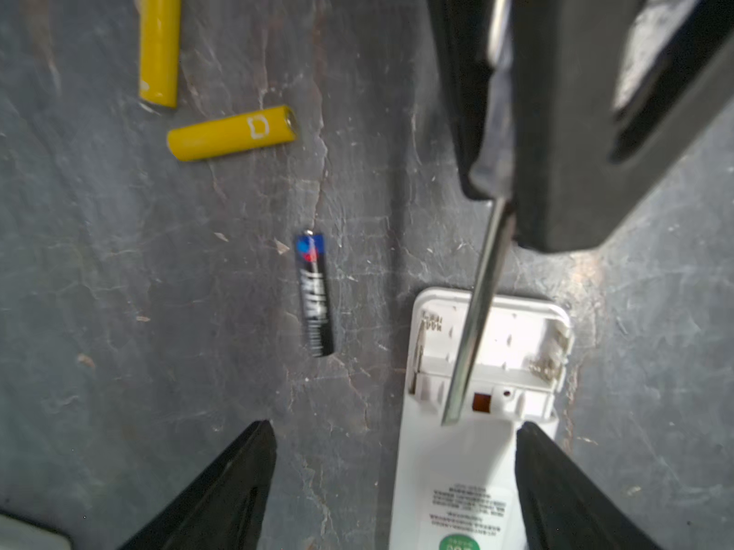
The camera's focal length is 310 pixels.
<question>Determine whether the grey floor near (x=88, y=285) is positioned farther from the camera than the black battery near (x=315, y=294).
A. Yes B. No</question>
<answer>A. Yes</answer>
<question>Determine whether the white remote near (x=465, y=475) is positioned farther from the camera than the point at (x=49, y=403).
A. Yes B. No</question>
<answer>B. No</answer>
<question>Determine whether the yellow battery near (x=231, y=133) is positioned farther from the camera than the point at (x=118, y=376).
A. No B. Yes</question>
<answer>A. No</answer>
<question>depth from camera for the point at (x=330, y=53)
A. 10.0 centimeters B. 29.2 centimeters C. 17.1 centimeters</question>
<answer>A. 10.0 centimeters</answer>
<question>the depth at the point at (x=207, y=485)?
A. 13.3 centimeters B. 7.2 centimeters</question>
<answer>B. 7.2 centimeters</answer>
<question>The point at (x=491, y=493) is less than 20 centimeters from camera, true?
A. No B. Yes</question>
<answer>B. Yes</answer>
